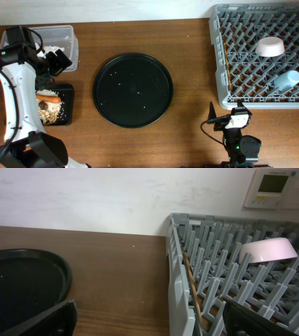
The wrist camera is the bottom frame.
The dish @ column 268, row 250 — left of the gripper or not? Write 1 for yes and 0 for no.
=> 0
am i left of the chopsticks @ column 191, row 280
Write 1 for yes and 0 for no.
=> 1
How far forward along the tool axis does the dish @ column 268, row 250 sit relative to the gripper's fingertips? Roughly is fine. Reply in plain English.
=> Around 23 cm forward.
